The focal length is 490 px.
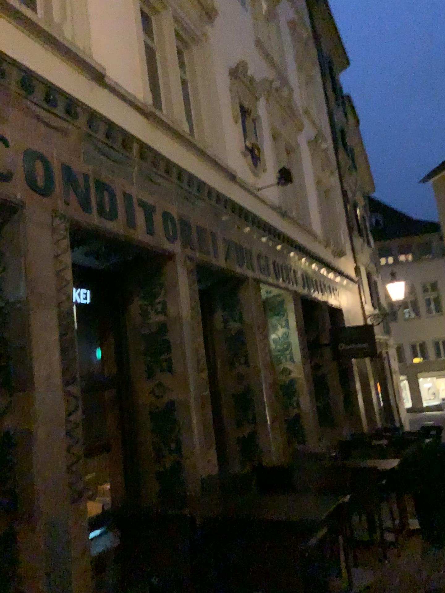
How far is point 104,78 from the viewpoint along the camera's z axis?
409cm

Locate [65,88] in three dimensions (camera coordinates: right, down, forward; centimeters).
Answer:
(-117, -151, 366)

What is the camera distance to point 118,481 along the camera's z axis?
4598 millimetres

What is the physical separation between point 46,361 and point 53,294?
0.44 m

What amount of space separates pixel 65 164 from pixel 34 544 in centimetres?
245

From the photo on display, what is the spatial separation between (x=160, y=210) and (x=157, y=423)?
6.40 ft

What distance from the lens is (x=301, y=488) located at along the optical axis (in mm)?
4297

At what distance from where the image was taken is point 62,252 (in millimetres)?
3346

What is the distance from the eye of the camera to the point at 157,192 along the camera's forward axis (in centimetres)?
457

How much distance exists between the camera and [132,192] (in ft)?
13.9

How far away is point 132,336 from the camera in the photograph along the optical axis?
15.2 ft

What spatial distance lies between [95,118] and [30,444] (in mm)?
2532

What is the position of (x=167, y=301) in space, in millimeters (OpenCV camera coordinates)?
(-508, 103, 4574)

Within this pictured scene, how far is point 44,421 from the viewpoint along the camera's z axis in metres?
2.93

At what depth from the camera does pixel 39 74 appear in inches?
135

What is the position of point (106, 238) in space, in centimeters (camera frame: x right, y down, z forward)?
(-92, -41, 391)
